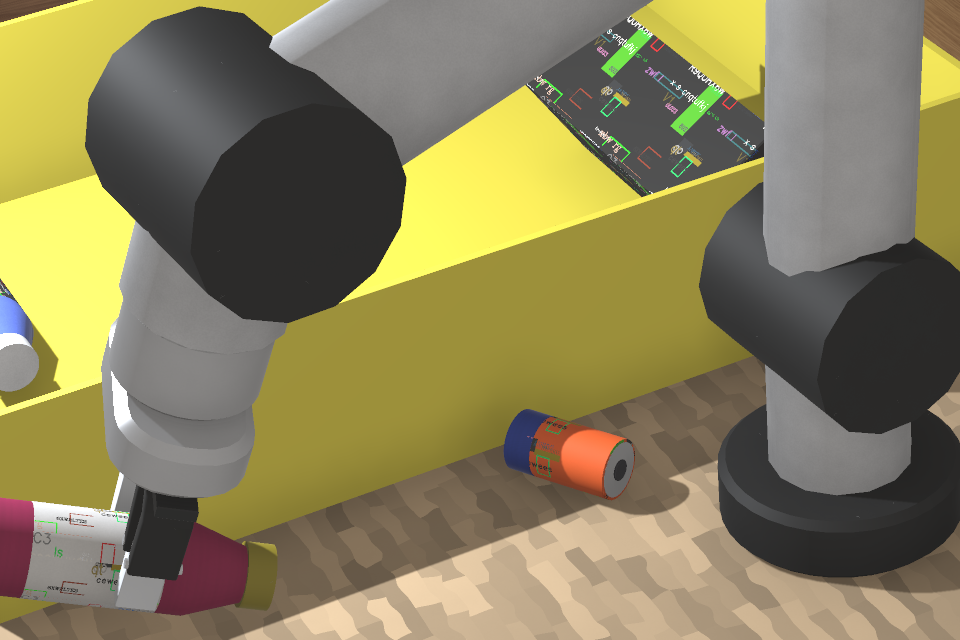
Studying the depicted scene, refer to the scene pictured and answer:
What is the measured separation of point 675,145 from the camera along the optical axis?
174.3cm

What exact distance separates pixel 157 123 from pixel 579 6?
0.610 ft

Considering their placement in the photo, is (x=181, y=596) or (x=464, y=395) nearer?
(x=181, y=596)

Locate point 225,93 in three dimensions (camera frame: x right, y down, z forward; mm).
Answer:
(-99, -88, 1199)

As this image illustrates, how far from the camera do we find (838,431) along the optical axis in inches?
59.60

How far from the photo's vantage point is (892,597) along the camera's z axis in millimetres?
1519

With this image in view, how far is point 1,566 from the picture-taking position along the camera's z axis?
1332 millimetres

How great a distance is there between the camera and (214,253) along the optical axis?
1194 mm

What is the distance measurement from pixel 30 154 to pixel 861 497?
0.623 meters

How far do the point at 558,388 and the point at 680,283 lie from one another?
0.284ft

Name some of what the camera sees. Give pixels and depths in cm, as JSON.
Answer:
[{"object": "bottle", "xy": [95, 555], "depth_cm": 134.2}]

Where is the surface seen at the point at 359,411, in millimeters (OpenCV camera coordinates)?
(-62, 47, 1600)

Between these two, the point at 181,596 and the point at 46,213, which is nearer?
the point at 181,596

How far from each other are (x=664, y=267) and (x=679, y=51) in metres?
0.385

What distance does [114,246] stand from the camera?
1.853m

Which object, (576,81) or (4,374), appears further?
(576,81)

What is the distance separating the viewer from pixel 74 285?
5.970 feet

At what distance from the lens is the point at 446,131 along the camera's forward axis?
126.8 cm
